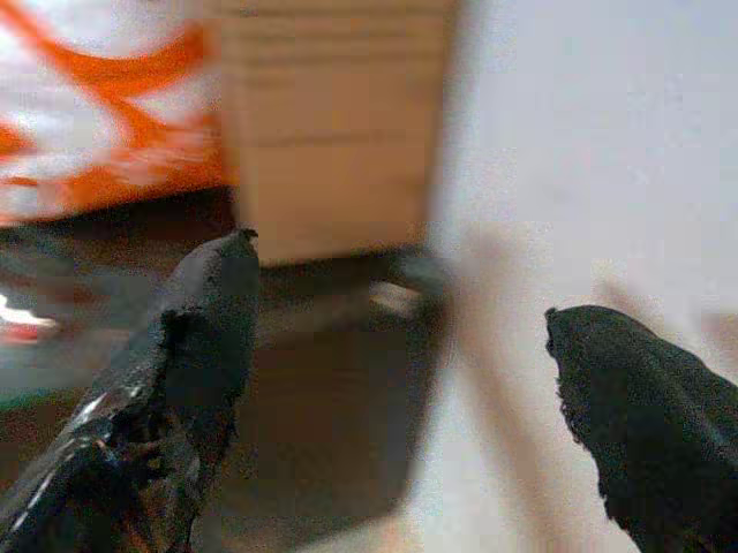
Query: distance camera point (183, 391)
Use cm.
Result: Close to 6.4 cm.
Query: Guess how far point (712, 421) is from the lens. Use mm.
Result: I'd say 63 mm.
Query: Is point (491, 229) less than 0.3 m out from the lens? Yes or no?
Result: no
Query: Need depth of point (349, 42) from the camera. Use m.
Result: About 0.314 m.
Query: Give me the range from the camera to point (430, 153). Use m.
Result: Depth: 0.391 m.
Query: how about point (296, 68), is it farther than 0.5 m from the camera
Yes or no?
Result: no
